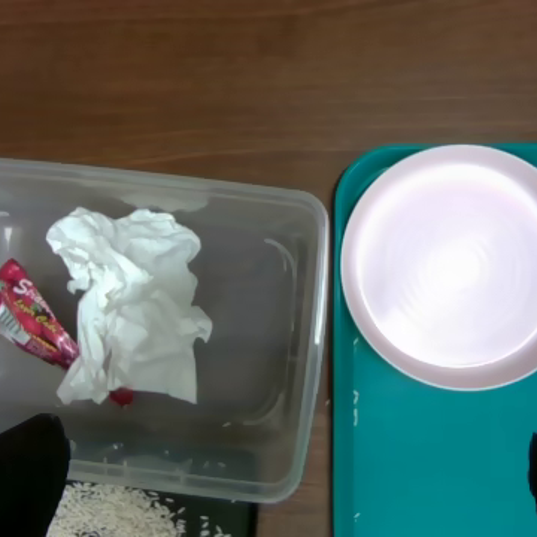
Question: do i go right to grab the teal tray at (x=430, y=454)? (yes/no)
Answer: yes

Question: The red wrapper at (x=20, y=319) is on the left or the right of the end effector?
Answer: left

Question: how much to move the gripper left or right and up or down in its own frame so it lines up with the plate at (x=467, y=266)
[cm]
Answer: 13.2 right, then 9.4 down

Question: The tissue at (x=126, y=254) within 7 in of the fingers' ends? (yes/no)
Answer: no

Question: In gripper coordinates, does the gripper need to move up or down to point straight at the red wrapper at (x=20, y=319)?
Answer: down

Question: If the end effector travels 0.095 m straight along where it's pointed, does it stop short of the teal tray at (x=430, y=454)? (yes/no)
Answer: yes

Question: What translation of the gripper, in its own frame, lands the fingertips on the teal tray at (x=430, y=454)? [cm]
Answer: 10.0 right, then 21.9 down, then 20.1 forward

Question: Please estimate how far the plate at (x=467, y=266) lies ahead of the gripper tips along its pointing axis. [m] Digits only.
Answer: 0.276

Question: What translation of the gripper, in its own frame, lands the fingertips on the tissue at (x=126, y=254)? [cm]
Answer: 12.6 left, then 7.1 down, then 24.7 forward

